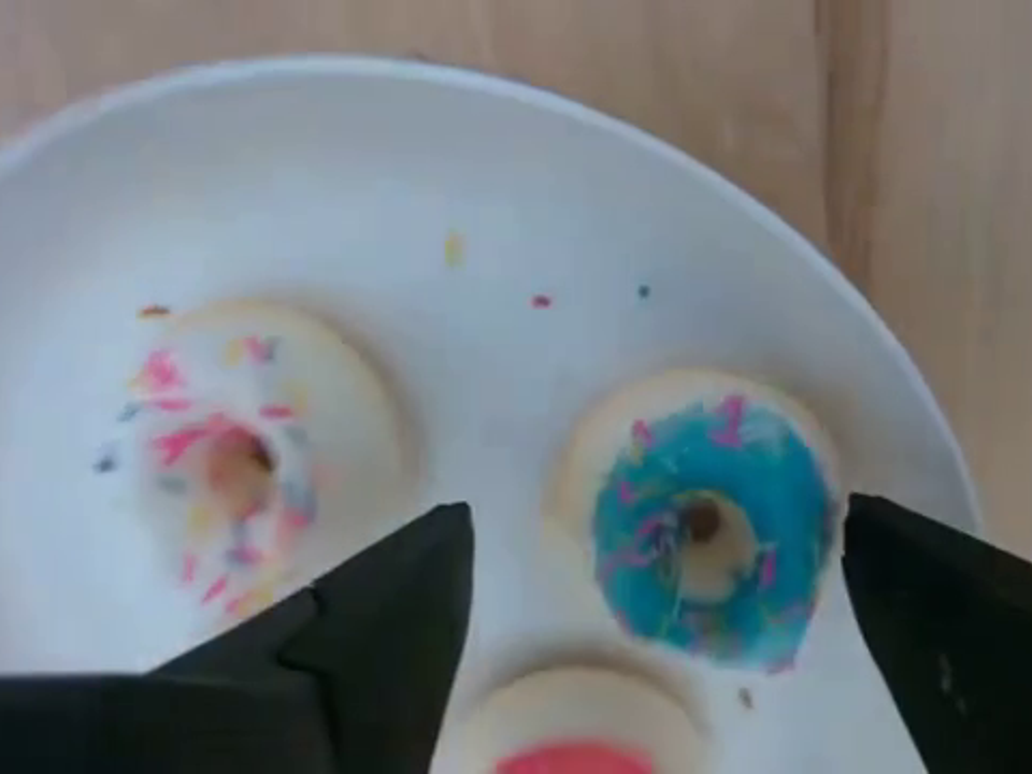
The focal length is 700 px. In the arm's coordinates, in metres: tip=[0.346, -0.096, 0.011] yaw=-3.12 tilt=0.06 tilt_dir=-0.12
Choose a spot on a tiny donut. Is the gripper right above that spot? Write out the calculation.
Tiny donut: at (695, 495)
Where the gripper would land: (652, 515)
Gap right in the picture ≈ 0.006 m
Gap up in the picture ≈ 0.004 m
Picture right, in the arm's axes = (cos(yaw), sin(yaw)) = (cos(-3.12), sin(-3.12)) = (-1.000, -0.022)
Picture up, in the arm's axes = (-sin(yaw), cos(yaw)) = (0.022, -1.000)
Move = gap right × picture right + gap up × picture up = 0.006 × (-1.000, -0.022) + 0.004 × (0.022, -1.000) = (-0.006, -0.004) m
New position = tip + move = (0.346, -0.096) + (-0.006, -0.004) = (0.340, -0.100) m
Length of the move = √((-0.006)² + (-0.004)²) = 0.007 m
Lined up (within 0.02 m)? 0.007 < 0.02, so yes
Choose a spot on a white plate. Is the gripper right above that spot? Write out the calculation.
White plate: at (278, 179)
Where the gripper would land: (652, 515)
Gap right in the picture ≈ -0.057 m
Gap up in the picture ≈ 0.051 m
Picture right, in the arm's axes = (cos(yaw), sin(yaw)) = (cos(-3.12), sin(-3.12)) = (-1.000, -0.022)
Picture up, in the arm's axes = (-sin(yaw), cos(yaw)) = (0.022, -1.000)
Move = gap right × picture right + gap up × picture up = -0.057 × (-1.000, -0.022) + 0.051 × (0.022, -1.000) = (0.058, -0.050) m
New position = tip + move = (0.346, -0.096) + (0.058, -0.050) = (0.404, -0.146) m
Length of the move = √(0.058² + (-0.050)²) = 0.077 m
Lined up (within 0.02 m)? 0.077 ≥ 0.02, so no
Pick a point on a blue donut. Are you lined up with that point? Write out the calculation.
Blue donut: at (723, 452)
Where the gripper would land: (652, 515)
Gap right in the picture ≈ 0.010 m
Gap up in the picture ≈ 0.011 m
Picture right, in the arm's axes = (cos(yaw), sin(yaw)) = (cos(-3.12), sin(-3.12)) = (-1.000, -0.022)
Picture up, in the arm's axes = (-sin(yaw), cos(yaw)) = (0.022, -1.000)
Move = gap right × picture right + gap up × picture up = 0.010 × (-1.000, -0.022) + 0.011 × (0.022, -1.000) = (-0.010, -0.011) m
New position = tip + move = (0.346, -0.096) + (-0.010, -0.011) = (0.336, -0.107) m
Length of the move = √((-0.010)² + (-0.011)²) = 0.015 m
Lined up (within 0.02 m)? 0.015 < 0.02, so yes
